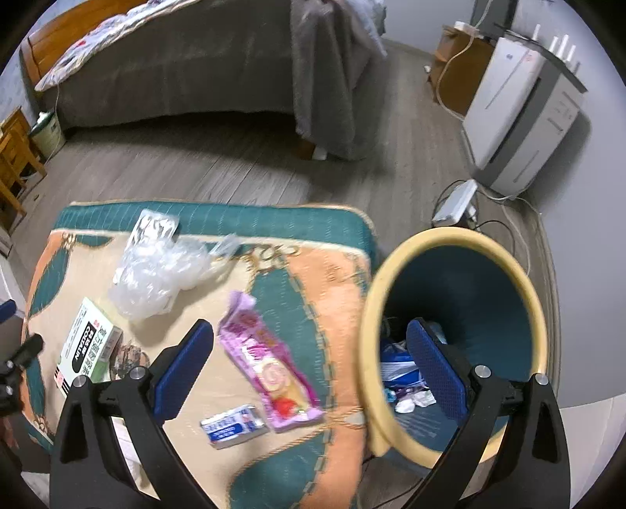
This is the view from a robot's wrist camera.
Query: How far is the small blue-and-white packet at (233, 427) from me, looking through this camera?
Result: The camera is 15.4 centimetres from the small blue-and-white packet at (233, 427).
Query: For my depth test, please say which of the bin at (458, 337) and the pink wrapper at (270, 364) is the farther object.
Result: That's the bin.
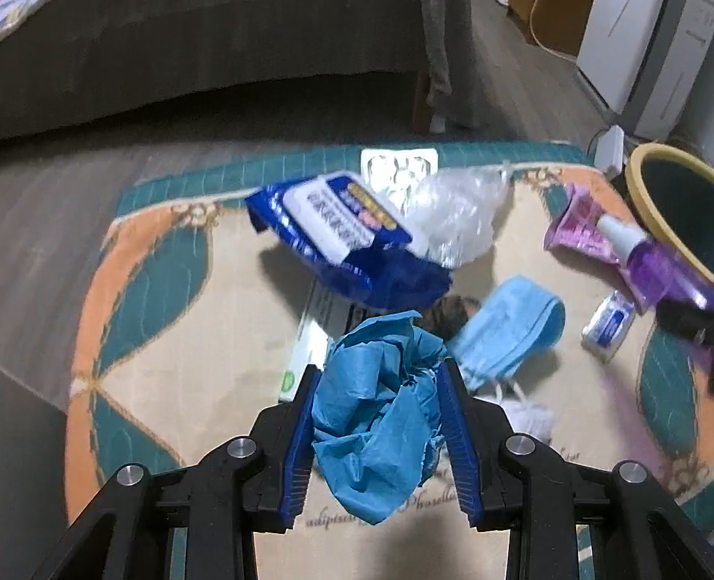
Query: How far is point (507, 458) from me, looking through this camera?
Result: The camera is 6.9 centimetres from point (507, 458).
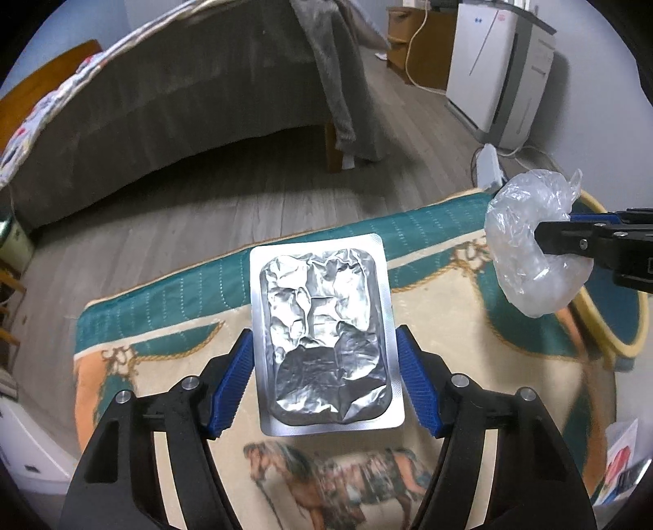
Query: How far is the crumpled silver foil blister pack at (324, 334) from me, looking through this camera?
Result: The camera is 10.7 centimetres from the crumpled silver foil blister pack at (324, 334).
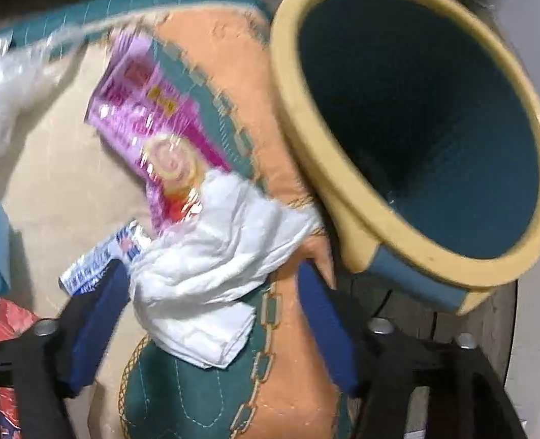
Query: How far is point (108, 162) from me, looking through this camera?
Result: The camera is 15.8 centimetres from point (108, 162).
